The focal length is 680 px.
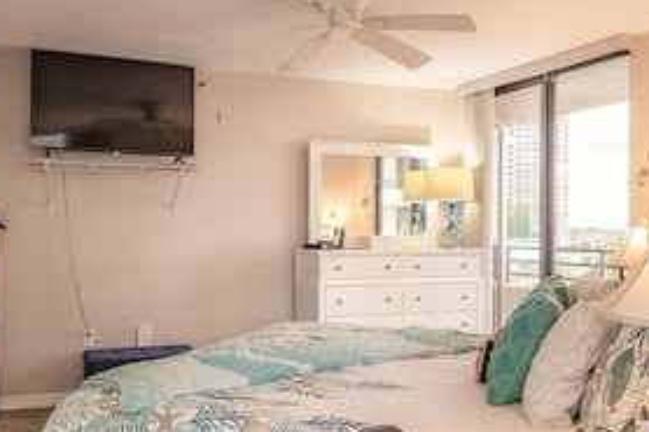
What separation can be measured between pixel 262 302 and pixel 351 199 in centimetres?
108

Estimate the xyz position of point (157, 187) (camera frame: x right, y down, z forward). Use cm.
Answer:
(-123, -20, 484)

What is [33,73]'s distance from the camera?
429 centimetres

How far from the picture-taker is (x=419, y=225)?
5.69 metres

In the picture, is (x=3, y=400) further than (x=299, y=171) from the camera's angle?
No

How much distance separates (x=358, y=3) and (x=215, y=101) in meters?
2.02

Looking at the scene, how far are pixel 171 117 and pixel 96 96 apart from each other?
528 millimetres

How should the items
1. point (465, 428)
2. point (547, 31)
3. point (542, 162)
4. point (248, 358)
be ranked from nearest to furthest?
point (465, 428) < point (248, 358) < point (547, 31) < point (542, 162)

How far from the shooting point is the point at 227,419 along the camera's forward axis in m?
2.13

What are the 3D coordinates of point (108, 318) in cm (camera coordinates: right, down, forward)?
(-154, 73, 465)

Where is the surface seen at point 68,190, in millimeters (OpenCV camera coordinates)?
(-1787, -175, 4571)

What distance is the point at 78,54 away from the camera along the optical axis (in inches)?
174

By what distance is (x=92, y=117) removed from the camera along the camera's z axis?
4431 millimetres

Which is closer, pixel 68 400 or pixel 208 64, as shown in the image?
pixel 68 400

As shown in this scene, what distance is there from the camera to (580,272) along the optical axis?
4.80m

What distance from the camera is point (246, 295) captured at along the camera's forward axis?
513 cm

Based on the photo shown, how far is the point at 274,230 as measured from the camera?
5237 mm

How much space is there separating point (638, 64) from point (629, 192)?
30.1 inches

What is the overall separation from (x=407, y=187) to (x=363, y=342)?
2.49 meters

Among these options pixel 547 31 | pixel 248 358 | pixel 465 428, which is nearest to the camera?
pixel 465 428

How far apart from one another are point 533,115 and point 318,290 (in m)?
2.06

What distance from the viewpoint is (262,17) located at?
3.80 m

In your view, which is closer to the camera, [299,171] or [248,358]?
[248,358]
